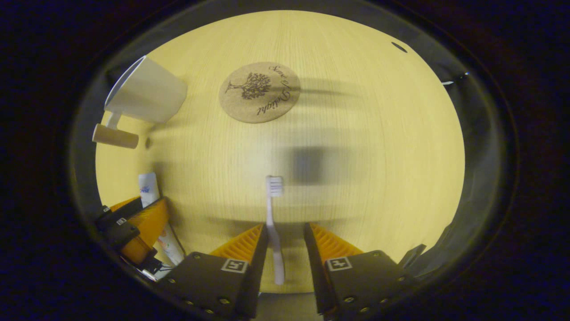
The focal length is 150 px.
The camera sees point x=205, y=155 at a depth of 0.139 m.
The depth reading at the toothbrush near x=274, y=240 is 0.134 m.
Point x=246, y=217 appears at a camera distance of 0.139 m.
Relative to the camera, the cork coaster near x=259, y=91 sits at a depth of 0.135 m.
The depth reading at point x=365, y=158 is 0.142 m.
